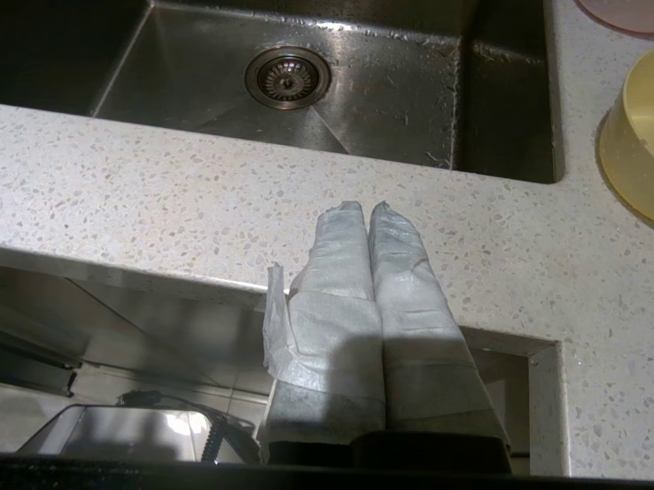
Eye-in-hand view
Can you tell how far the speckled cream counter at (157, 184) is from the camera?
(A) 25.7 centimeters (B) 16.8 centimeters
(A)
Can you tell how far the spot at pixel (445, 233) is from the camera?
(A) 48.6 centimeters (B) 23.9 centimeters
(B)
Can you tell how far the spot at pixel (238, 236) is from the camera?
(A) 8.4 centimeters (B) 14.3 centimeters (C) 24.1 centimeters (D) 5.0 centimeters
(C)
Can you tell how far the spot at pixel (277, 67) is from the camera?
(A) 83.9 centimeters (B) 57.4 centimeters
(B)
